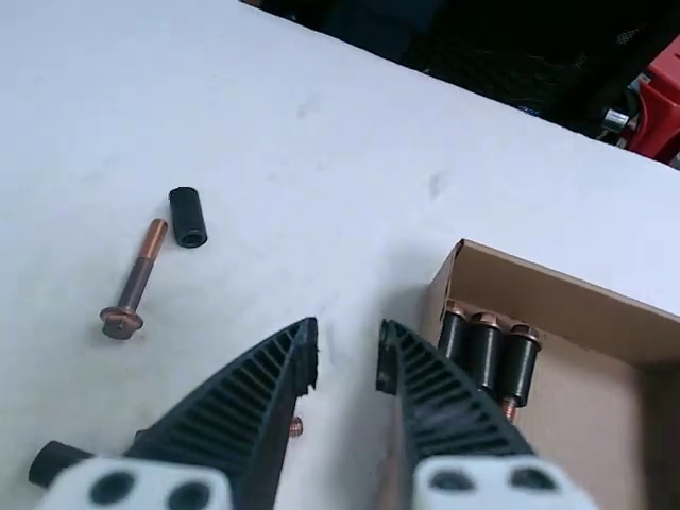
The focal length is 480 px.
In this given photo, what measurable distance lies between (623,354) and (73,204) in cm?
33.6

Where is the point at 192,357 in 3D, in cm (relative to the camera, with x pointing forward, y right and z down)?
(24.9, -8.1, 5.3)

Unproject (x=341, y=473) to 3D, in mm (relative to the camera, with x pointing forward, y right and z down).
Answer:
(233, -4, 106)

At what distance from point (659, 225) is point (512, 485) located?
1.219 ft

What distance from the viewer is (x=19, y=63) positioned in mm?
333

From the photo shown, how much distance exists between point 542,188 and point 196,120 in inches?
10.28

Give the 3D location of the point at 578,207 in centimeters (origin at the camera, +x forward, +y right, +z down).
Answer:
(36.5, 17.4, -3.6)

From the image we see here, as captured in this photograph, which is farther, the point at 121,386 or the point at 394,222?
the point at 394,222

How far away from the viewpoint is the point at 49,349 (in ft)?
0.780

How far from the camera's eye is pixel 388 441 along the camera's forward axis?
245 millimetres

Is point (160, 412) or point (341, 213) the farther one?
point (341, 213)

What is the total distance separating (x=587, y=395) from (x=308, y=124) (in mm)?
257

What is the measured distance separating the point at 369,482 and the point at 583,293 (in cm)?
14.7

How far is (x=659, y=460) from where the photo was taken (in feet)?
0.865

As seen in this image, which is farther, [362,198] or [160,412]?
[362,198]

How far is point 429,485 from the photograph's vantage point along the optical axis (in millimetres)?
73

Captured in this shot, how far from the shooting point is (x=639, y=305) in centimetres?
25.2

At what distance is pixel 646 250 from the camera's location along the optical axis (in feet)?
1.163

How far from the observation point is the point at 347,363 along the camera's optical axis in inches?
10.36

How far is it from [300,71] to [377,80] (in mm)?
64

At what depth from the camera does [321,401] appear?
25.0cm
